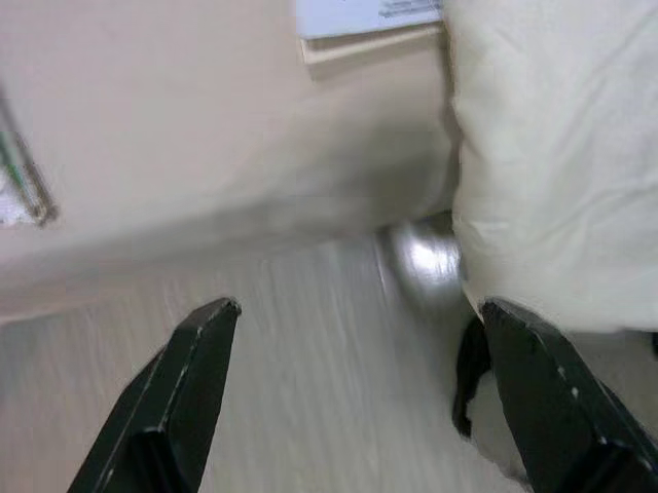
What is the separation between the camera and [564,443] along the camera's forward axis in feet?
0.241

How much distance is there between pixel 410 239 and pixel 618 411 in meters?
0.590

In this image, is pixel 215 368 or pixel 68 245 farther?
pixel 68 245

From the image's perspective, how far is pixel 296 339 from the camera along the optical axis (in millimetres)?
690

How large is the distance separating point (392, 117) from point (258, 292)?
0.524 meters

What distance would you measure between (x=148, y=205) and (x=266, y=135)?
0.089 metres

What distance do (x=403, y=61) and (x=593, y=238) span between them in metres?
0.127

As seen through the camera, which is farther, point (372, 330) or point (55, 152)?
point (372, 330)

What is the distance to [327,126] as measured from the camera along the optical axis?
0.228 metres

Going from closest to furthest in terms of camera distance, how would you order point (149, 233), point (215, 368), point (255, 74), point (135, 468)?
point (135, 468) < point (215, 368) < point (255, 74) < point (149, 233)

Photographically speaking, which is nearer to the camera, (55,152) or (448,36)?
(448,36)

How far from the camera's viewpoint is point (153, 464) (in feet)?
0.228

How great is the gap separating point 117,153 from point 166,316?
1.769 feet

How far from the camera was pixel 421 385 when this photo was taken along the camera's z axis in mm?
658

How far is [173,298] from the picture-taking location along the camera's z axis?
28.73 inches

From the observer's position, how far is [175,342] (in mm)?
82

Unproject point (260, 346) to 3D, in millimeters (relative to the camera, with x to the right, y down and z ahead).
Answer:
(-122, 170, 704)

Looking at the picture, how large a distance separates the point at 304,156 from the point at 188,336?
0.545 ft

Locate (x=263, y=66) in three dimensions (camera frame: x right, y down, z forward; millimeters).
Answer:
(-38, -99, 231)

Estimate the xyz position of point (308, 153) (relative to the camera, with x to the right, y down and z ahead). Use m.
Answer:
(-0.013, -0.051, 0.234)

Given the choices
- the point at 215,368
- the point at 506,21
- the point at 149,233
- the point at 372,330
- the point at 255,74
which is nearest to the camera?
the point at 215,368

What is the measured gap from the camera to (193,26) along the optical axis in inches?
9.27

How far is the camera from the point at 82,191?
0.858ft
